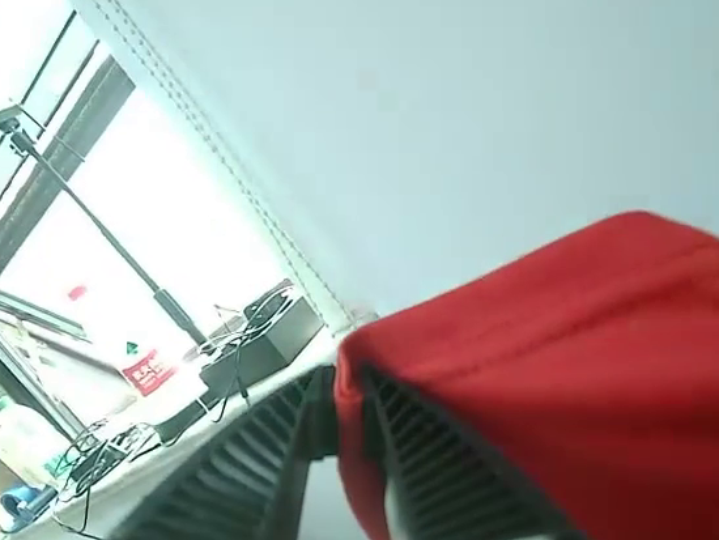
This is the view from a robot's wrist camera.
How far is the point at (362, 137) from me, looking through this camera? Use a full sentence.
The estimated depth of the point at (362, 137) from the camera is 593 millimetres.
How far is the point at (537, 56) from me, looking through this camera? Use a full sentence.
The estimated depth of the point at (537, 56) from the camera is 502 millimetres.
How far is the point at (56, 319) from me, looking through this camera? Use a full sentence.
The estimated depth of the point at (56, 319) from the camera is 1144 millimetres.
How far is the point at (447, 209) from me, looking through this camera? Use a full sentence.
The estimated depth of the point at (447, 209) from the camera is 589 millimetres.
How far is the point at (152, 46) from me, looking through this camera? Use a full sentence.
The estimated depth of the point at (152, 46) from the camera is 644 millimetres.
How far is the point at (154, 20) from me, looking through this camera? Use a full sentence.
The estimated depth of the point at (154, 20) from the camera is 631 millimetres.
